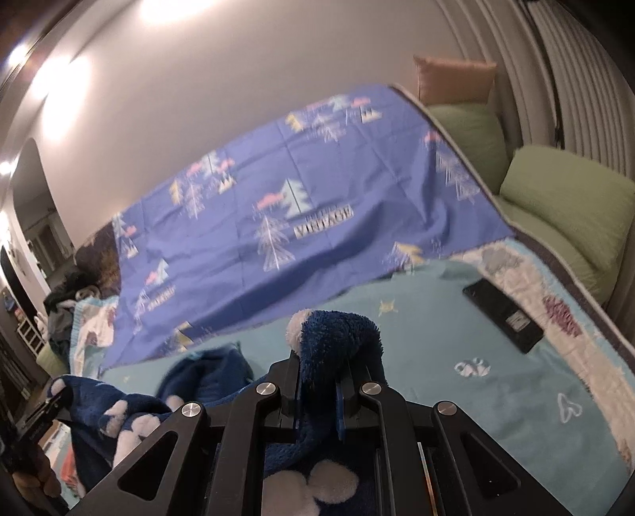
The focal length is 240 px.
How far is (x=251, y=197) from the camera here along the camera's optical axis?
0.774m

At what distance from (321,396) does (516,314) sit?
37.1 cm

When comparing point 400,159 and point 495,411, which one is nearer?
point 495,411

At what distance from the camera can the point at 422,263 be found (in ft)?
1.471

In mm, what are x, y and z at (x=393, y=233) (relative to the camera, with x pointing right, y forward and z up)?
(190, 598, 115)

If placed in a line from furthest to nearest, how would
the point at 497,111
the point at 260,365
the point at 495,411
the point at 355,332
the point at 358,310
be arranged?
the point at 497,111, the point at 358,310, the point at 260,365, the point at 495,411, the point at 355,332

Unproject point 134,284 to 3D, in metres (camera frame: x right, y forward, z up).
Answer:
(-0.811, 0.858, -0.026)

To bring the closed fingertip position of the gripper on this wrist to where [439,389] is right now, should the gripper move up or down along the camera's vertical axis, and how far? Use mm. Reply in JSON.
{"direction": "down", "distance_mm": 88}

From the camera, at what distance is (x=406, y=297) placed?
0.382 metres

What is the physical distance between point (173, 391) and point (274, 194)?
0.645 m

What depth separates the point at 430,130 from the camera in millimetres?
686

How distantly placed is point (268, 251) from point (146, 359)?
1.543ft

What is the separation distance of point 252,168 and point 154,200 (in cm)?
54.1

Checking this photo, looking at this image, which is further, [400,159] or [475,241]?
[400,159]

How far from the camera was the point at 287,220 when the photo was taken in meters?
0.690

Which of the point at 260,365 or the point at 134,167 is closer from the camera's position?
the point at 260,365

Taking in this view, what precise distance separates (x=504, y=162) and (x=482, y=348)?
0.914 metres

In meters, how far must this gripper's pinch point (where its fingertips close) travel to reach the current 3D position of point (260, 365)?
0.244

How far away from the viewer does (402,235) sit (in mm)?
588

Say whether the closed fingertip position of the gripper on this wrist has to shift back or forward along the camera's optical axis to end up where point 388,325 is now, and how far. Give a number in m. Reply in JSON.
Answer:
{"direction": "forward", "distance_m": 0.215}

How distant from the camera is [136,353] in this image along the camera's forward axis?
1.923 ft

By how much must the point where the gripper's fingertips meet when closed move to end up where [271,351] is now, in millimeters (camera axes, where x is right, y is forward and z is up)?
(-74, 230, -76)

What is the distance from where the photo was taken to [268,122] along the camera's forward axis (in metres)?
0.902

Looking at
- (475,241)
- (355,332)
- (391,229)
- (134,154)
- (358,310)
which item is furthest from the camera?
(134,154)

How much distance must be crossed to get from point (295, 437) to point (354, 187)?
2.348 ft

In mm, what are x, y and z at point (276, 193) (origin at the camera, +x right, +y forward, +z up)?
(-138, 751, 273)

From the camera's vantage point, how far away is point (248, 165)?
0.832 meters
